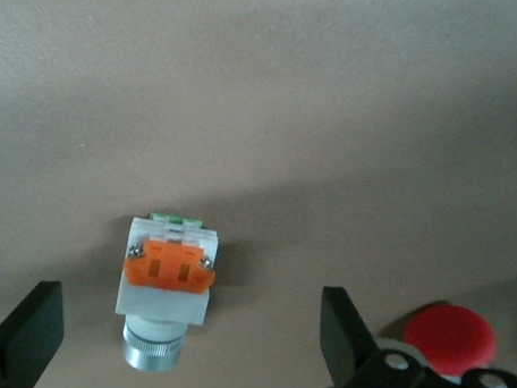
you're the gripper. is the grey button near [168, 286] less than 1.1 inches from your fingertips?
Yes
